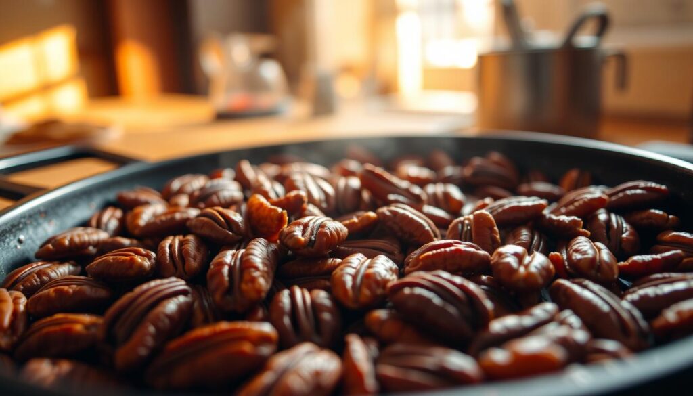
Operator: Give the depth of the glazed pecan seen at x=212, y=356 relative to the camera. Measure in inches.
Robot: 6.5
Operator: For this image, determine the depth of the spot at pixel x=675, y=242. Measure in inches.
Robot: 8.1
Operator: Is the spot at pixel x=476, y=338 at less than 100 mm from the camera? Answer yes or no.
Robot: no
